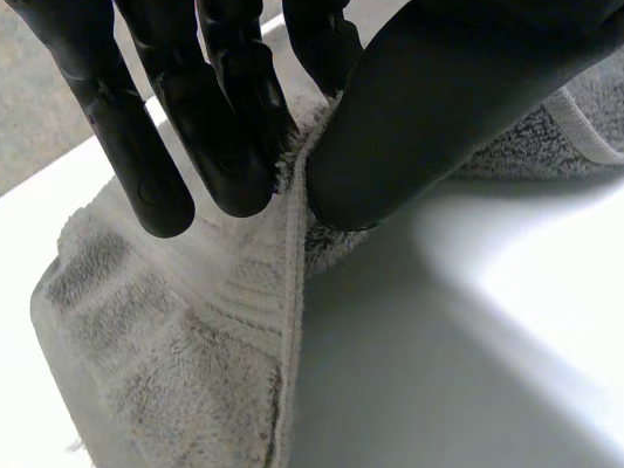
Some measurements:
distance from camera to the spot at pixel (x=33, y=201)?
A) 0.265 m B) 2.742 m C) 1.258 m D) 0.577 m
D) 0.577 m
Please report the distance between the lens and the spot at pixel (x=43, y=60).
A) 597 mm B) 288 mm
A) 597 mm
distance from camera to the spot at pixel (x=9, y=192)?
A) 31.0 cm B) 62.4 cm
B) 62.4 cm
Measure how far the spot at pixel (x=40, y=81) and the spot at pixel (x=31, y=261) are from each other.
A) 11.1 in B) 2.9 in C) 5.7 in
A) 11.1 in
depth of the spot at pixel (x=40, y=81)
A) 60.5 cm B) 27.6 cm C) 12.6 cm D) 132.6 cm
A) 60.5 cm
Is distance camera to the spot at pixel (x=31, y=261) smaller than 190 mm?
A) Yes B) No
B) No
